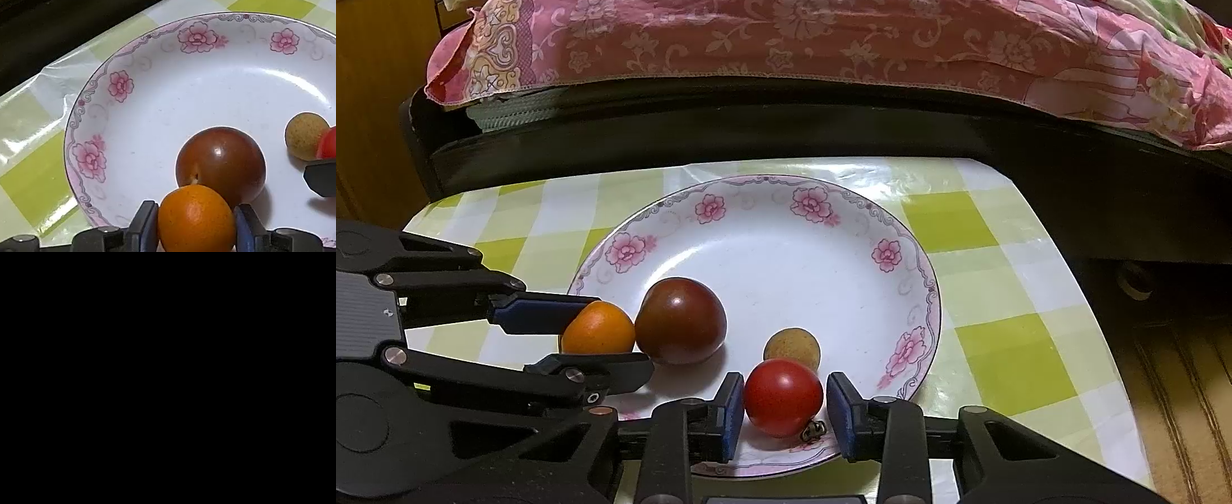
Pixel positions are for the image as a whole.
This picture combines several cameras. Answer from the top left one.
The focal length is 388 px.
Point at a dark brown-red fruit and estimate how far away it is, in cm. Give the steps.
Location: (219, 164)
Endpoints: (181, 147), (265, 182)
Apparent size = √((265 − 181)² + (182 − 147)²) = 91 px
Real size ≈ 4.1 cm
Depth = focal length × real size / apparent size = 388 × 4.1 / 91 = 17.5 cm
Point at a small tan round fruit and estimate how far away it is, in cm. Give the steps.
Location: (306, 135)
Endpoints: (294, 157), (314, 113)
Apparent size = √((314 − 294)² + (157 − 113)²) = 48 px
Real size ≈ 2.5 cm
Depth = focal length × real size / apparent size = 388 × 2.5 / 48 = 20.2 cm
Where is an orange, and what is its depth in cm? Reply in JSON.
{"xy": [196, 232], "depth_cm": 13.3}
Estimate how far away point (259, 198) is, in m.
0.191
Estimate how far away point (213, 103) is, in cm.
23.7
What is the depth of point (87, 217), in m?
0.160
